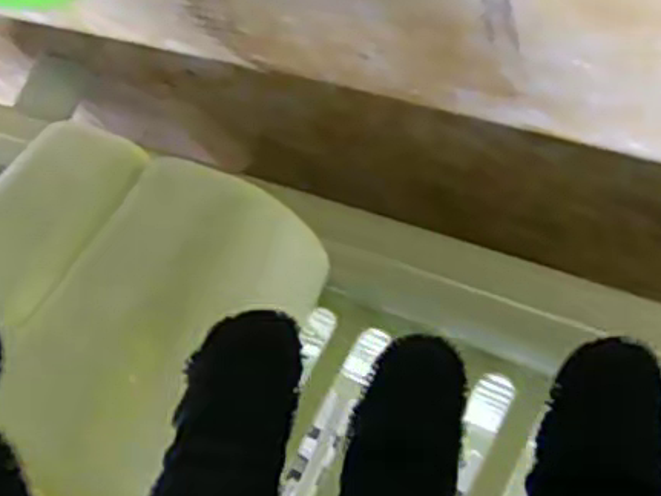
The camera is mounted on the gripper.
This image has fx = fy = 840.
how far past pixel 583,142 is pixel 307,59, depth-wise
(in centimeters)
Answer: 3.9 centimetres
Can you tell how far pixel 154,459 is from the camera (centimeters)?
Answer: 20.5 centimetres
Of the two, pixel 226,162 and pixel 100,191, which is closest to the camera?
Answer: Pixel 100,191
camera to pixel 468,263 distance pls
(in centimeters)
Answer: 26.3 centimetres
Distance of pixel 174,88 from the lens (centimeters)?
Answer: 37.8 centimetres
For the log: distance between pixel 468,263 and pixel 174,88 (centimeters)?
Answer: 17.6 centimetres
